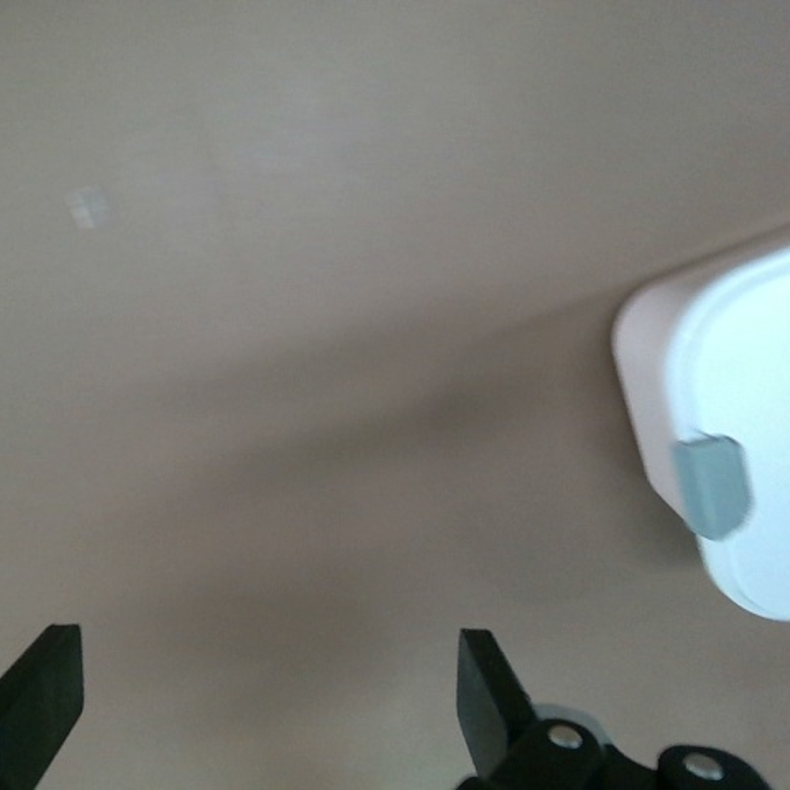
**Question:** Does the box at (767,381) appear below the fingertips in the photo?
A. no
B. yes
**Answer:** A

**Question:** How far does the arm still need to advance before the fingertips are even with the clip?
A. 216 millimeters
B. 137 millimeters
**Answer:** A

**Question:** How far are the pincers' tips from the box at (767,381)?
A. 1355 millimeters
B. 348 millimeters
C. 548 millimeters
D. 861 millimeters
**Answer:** B

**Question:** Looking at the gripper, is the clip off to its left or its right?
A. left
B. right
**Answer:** B

